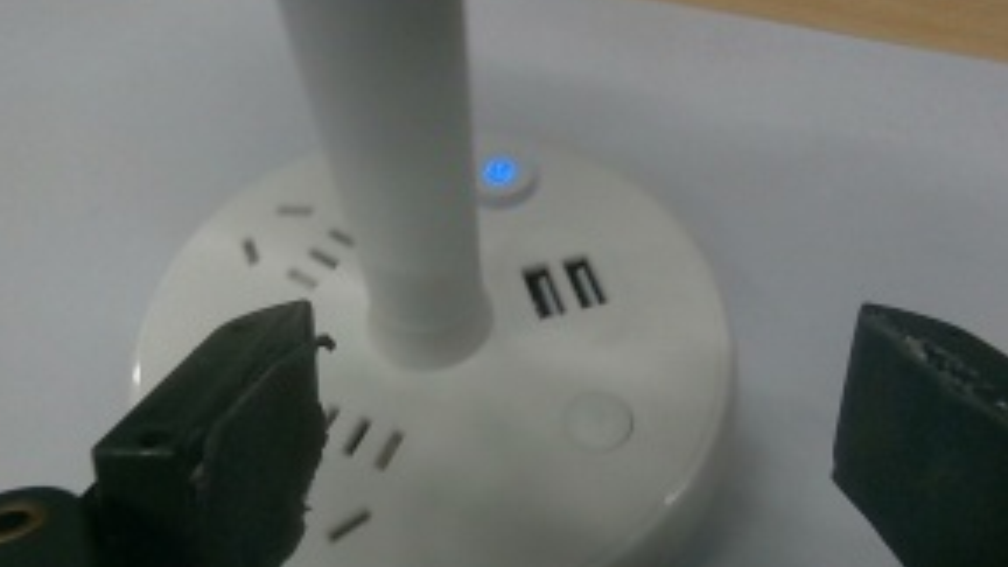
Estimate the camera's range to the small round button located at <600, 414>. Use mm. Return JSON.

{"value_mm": 134}

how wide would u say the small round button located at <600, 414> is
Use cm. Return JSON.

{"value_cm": 1.1}

